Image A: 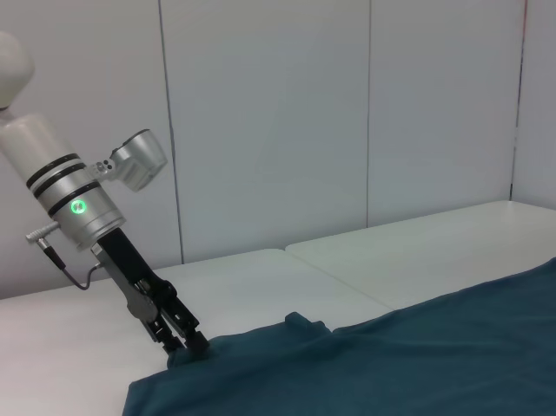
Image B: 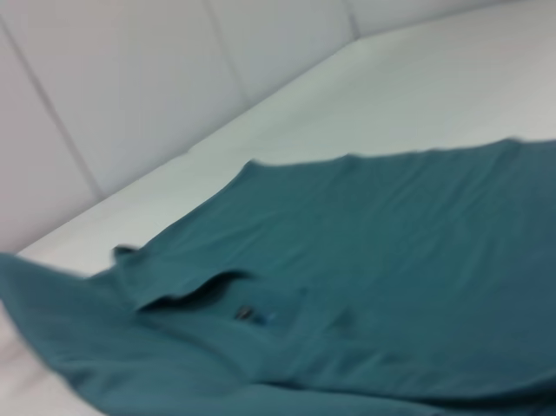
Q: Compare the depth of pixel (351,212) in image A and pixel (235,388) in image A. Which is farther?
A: pixel (351,212) in image A
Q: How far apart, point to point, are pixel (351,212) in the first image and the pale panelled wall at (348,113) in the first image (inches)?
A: 7.7
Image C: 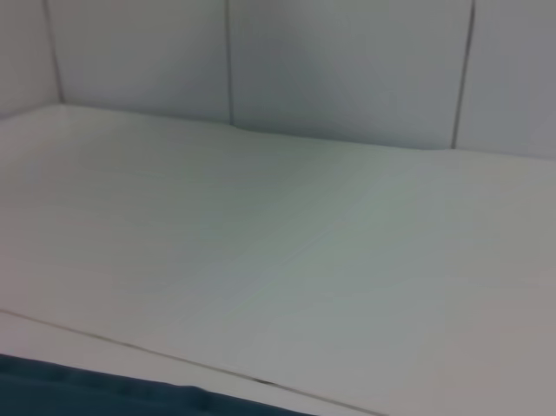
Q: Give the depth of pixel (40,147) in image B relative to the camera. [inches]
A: 35.4
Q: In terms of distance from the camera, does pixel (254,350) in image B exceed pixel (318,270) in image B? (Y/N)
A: N
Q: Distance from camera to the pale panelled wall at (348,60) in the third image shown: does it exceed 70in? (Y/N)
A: N
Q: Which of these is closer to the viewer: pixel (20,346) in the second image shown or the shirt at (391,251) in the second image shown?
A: shirt at (391,251) in the second image shown
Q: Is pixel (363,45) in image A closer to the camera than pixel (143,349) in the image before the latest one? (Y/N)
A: N
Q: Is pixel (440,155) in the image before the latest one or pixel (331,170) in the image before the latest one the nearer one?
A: pixel (440,155) in the image before the latest one
